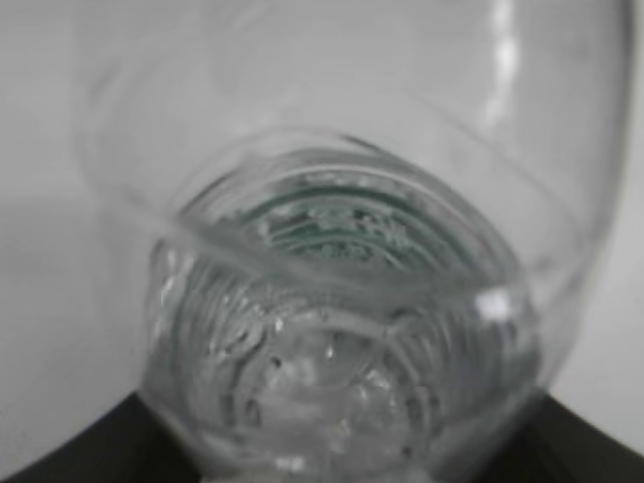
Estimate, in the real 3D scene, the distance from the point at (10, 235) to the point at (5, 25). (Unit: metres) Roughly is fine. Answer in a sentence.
As the crow flies, the point at (10, 235) to the point at (5, 25) is 0.16 meters.

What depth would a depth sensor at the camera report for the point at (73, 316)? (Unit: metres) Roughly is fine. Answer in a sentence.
The distance between the lens and the point at (73, 316) is 0.17 meters.

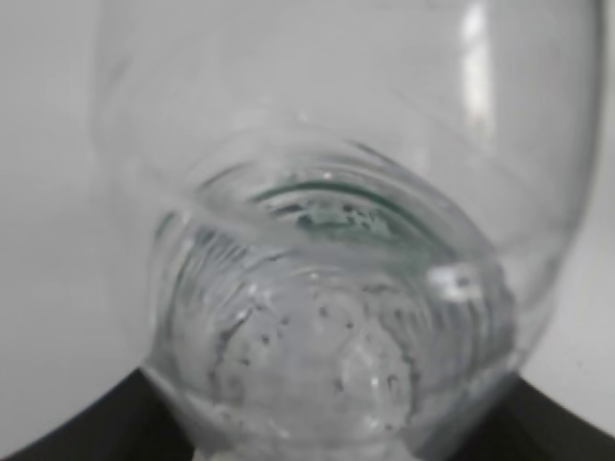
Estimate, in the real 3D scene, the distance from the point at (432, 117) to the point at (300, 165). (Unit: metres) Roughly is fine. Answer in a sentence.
As the crow flies, the point at (432, 117) to the point at (300, 165) is 0.09 meters.

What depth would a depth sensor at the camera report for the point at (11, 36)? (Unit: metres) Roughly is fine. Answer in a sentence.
The distance between the lens and the point at (11, 36) is 0.33 meters.

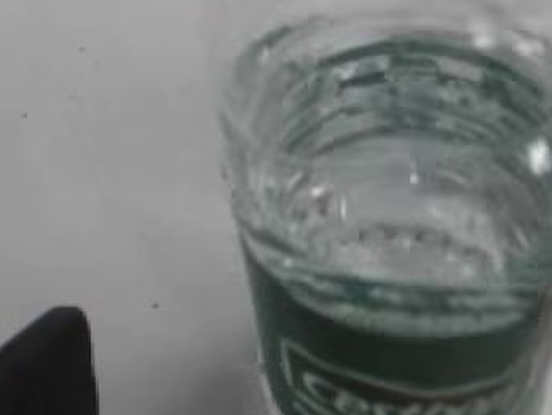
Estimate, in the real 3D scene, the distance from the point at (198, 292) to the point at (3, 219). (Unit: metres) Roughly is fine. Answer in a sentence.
As the crow flies, the point at (198, 292) to the point at (3, 219) is 0.06 meters.

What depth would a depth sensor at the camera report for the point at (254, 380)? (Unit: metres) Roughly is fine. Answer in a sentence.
The distance between the lens and the point at (254, 380) is 0.19 meters.

